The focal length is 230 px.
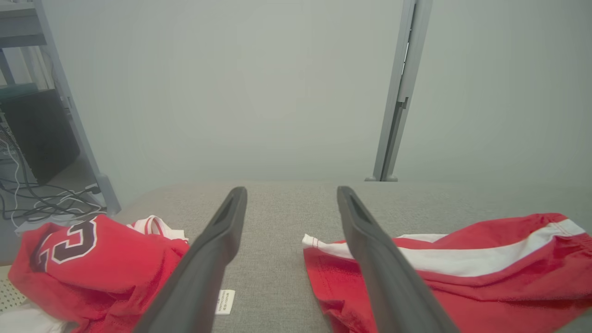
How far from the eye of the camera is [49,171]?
1.197 meters

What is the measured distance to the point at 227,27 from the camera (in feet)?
1.915

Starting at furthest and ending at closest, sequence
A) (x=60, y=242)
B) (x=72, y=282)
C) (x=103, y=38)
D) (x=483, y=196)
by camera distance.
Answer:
1. (x=103, y=38)
2. (x=483, y=196)
3. (x=60, y=242)
4. (x=72, y=282)

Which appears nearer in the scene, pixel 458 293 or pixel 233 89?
pixel 458 293

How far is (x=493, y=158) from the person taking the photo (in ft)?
2.443

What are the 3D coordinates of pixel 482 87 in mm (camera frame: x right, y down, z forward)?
(550, -264, 645)

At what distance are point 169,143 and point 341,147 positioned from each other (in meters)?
0.552

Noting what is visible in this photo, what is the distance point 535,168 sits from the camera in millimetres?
755

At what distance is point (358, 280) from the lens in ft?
0.814

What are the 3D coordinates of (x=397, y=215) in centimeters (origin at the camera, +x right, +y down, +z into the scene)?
(16.4, 6.1, 36.3)

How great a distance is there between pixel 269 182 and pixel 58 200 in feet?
3.888

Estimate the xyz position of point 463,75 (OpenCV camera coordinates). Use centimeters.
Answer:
(48.2, -29.3, 63.2)

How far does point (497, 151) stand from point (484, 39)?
1.174ft

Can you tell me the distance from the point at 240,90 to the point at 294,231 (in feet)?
1.606

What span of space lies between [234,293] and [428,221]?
0.296 metres

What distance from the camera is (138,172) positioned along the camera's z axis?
77.0 centimetres

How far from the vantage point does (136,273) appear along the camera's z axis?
20.5 centimetres

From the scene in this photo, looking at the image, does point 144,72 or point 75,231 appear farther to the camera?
point 144,72

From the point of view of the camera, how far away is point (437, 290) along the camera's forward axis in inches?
8.93

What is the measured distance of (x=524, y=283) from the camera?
21.0 cm

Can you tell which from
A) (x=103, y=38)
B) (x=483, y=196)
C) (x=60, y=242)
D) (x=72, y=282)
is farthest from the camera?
(x=103, y=38)

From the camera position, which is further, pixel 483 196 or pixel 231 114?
pixel 231 114

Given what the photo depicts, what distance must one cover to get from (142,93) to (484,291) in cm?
84.9
